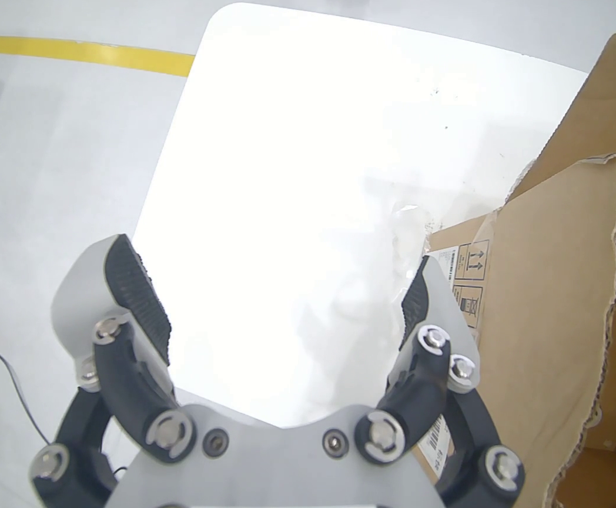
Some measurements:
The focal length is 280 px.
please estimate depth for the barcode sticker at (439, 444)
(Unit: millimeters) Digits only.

243

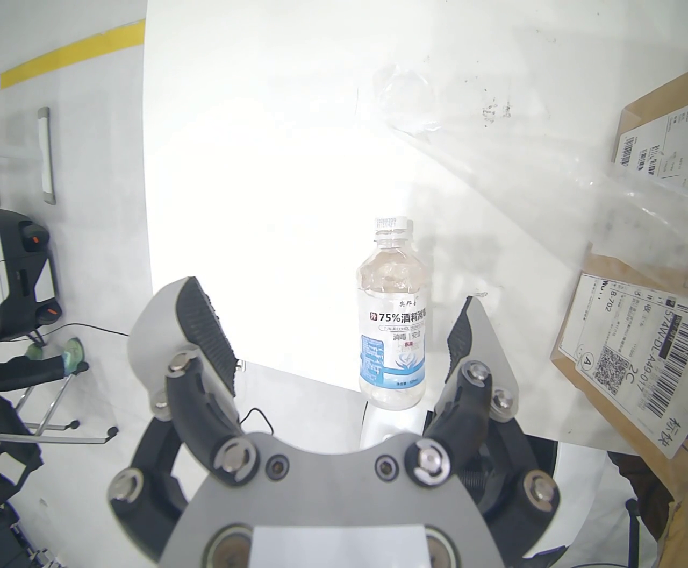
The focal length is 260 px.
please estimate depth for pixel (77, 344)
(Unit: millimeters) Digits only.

1469

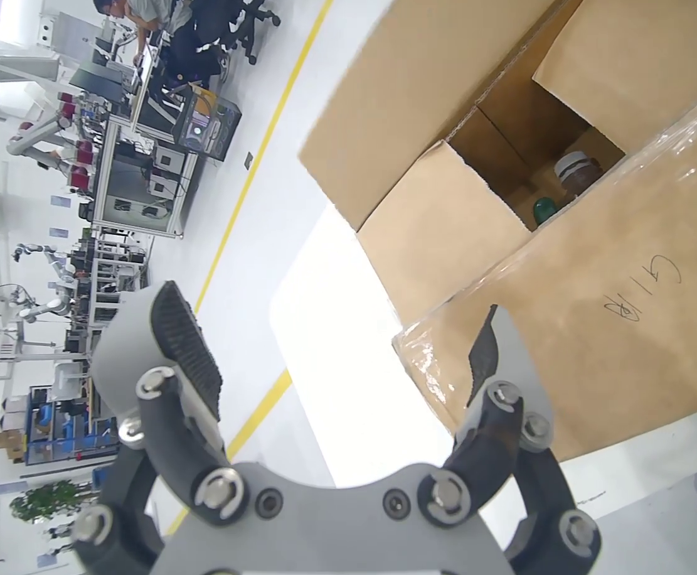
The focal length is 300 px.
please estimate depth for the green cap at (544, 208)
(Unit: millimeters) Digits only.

331

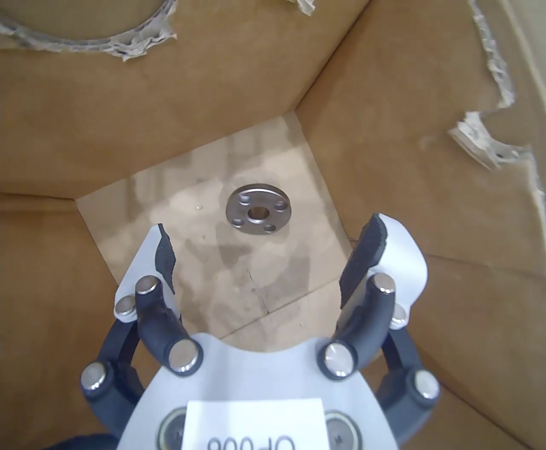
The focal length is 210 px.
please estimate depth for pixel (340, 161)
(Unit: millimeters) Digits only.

173

